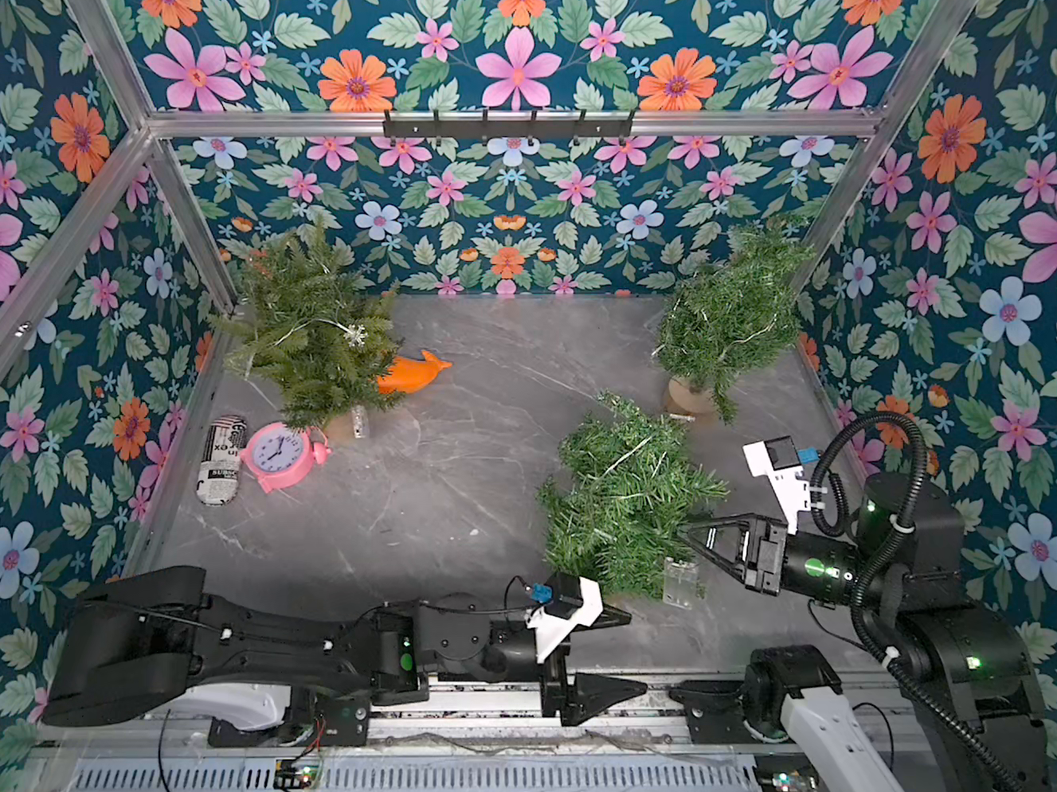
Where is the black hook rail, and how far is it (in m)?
(392, 128), 0.934 m
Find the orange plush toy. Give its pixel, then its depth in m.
(406, 374), 1.060 m
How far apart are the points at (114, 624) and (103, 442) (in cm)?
51.5
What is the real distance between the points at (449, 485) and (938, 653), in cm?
66.1
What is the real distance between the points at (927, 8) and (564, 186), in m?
0.570
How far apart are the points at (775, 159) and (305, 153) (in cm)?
81.6
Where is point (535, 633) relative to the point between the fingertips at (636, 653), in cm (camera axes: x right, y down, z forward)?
-10.5, -2.9, -2.0
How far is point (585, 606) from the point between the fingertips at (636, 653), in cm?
12.4
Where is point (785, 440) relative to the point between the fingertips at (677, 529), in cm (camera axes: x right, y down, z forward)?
9.3, -9.8, -3.7
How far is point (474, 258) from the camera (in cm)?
119.5
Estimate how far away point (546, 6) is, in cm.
82.5
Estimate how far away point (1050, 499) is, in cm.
70.6
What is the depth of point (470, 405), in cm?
106.2
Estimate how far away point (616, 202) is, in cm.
110.0
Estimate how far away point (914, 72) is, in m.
0.874
